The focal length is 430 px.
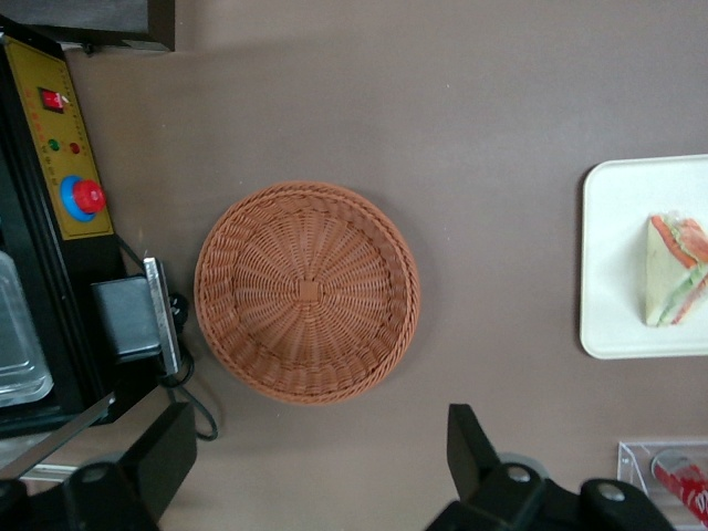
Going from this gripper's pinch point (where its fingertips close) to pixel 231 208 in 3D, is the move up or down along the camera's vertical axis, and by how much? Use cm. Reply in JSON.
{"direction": "up", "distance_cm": 13.1}

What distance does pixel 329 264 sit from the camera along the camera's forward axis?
1.897ft

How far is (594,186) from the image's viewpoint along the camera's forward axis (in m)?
0.553

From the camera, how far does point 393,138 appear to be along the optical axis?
0.562 meters

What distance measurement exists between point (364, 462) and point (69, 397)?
40.3 cm

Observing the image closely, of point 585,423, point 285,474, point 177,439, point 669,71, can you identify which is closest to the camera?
point 177,439

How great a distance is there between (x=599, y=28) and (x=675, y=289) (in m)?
0.331

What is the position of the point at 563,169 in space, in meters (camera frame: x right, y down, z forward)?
(0.269, -0.132, 0.555)

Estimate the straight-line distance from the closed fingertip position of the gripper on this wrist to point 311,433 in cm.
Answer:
51.6

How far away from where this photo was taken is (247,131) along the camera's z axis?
0.571 m

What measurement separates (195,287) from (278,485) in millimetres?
338

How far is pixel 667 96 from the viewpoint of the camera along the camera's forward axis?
1.749 feet

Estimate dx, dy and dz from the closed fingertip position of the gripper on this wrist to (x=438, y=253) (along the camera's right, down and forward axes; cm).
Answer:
(12.3, -7.6, 42.0)

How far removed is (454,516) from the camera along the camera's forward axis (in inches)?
3.25

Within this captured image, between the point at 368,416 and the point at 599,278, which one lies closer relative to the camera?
the point at 599,278

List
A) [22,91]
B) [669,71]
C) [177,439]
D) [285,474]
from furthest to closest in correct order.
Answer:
[285,474]
[669,71]
[22,91]
[177,439]

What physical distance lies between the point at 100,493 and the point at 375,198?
1.669ft

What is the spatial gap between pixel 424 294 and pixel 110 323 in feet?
1.374

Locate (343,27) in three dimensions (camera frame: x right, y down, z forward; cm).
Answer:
(-1.7, -31.1, 54.3)

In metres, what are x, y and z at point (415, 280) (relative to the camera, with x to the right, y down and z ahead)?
(0.072, 0.011, 0.533)

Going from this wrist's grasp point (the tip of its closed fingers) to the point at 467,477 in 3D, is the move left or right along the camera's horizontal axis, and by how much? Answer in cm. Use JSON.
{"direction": "right", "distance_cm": 4.3}

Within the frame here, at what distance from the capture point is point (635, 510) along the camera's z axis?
9.0cm

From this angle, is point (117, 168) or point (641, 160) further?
point (117, 168)

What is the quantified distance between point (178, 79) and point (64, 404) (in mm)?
431

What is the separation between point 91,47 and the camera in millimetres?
557

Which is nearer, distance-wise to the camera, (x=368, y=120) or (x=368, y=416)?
(x=368, y=120)

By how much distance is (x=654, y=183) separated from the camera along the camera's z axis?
549mm
